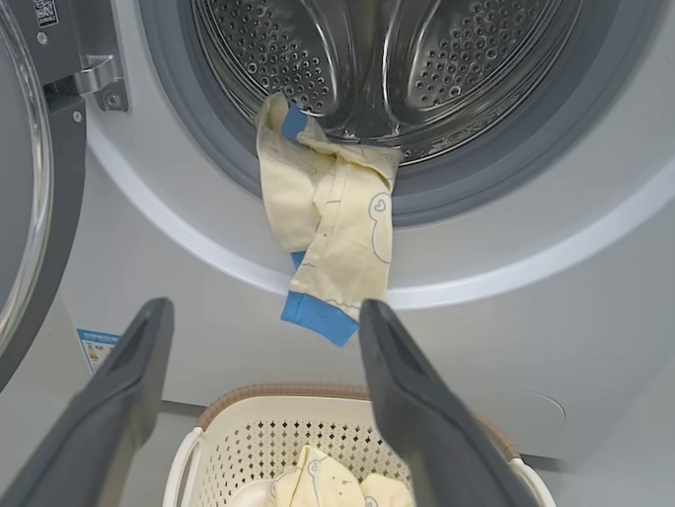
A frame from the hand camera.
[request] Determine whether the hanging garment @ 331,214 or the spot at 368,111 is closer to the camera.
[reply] That's the hanging garment @ 331,214.
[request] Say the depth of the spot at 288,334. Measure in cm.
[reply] Around 47.7 centimeters.
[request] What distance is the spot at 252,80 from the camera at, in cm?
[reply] Looks like 43.7 centimeters.
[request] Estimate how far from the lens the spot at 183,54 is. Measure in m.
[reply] 0.328 meters.
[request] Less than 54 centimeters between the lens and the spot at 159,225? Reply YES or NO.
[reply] YES
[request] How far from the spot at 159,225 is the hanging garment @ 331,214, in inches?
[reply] Straight line: 5.7 inches.
